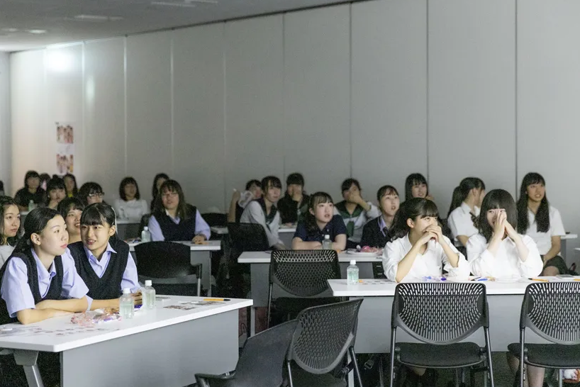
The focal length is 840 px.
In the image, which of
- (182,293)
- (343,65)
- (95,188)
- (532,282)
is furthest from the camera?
(343,65)

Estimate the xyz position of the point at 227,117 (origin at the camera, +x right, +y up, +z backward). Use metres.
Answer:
(-0.94, 1.14, -12.63)

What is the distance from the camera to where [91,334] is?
390cm

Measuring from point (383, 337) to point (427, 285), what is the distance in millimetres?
621

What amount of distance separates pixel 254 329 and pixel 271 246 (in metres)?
2.41

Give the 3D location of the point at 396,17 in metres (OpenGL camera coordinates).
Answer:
(1.33, 2.19, -10.54)

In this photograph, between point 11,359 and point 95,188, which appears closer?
point 11,359

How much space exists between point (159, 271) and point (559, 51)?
195 inches

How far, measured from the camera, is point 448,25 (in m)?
10.1

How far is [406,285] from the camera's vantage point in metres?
4.80

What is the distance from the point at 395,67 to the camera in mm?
10624

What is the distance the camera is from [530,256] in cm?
579

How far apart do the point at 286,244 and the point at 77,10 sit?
4577mm

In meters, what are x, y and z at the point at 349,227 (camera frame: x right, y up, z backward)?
(0.62, -0.36, -8.83)

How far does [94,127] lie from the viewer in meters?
14.8

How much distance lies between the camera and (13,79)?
1645 centimetres

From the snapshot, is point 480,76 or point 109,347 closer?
point 109,347

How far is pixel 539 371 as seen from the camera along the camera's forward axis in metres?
5.29

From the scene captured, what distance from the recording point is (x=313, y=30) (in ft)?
37.5

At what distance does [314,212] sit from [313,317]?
11.5 feet

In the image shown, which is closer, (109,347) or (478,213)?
(109,347)

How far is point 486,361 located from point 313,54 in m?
7.14

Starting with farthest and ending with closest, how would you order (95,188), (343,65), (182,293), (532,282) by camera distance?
(343,65)
(95,188)
(182,293)
(532,282)
